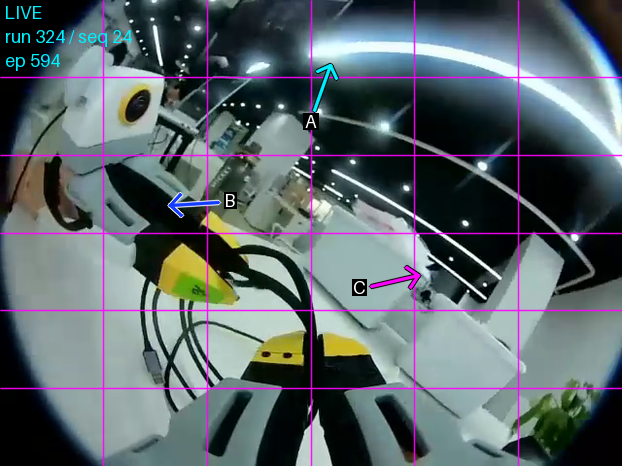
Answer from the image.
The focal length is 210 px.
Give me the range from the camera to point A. About 245 cm
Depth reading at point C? About 58 cm
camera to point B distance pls About 12 cm
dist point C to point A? About 338 cm
